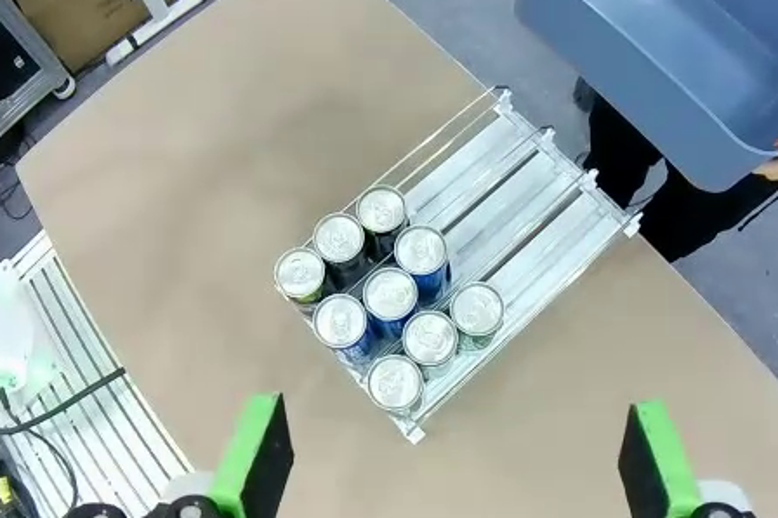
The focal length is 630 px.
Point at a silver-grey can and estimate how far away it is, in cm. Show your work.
Pixel: (474, 306)
Edge pixels: (454, 321), (503, 309)
Span in pixels = sqrt((503 - 454)^2 + (321 - 309)^2) = 50 px
Real span: about 4.8 cm
Depth = focal length * real span / span in pixels = 630 * 4.8 / 50 = 60.5 cm
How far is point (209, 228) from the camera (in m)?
0.761
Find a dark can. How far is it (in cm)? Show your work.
Pixel: (421, 245)
Edge pixels: (407, 272), (446, 249)
Span in pixels = sqrt((446 - 407)^2 + (272 - 249)^2) = 45 px
Real span: about 4.4 cm
Depth = focal length * real span / span in pixels = 630 * 4.4 / 45 = 61.6 cm
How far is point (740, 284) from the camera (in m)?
1.685
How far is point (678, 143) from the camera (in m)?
0.485
